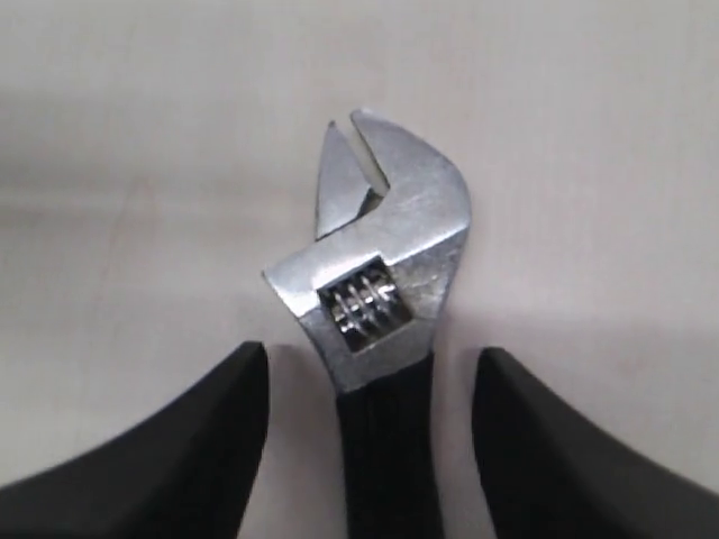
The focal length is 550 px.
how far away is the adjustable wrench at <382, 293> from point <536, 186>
Approximately 4.4 cm

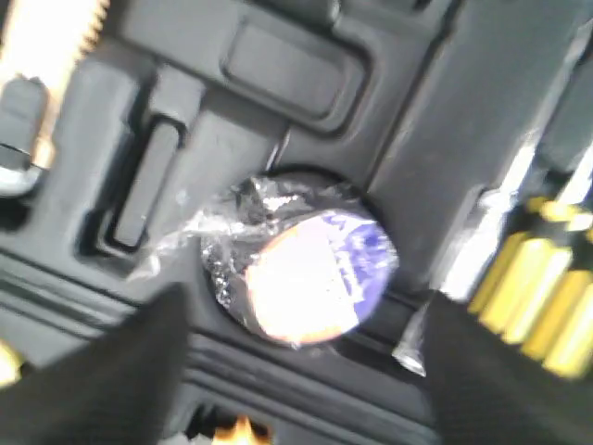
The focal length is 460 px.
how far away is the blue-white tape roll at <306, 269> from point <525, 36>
Approximately 10.7 cm

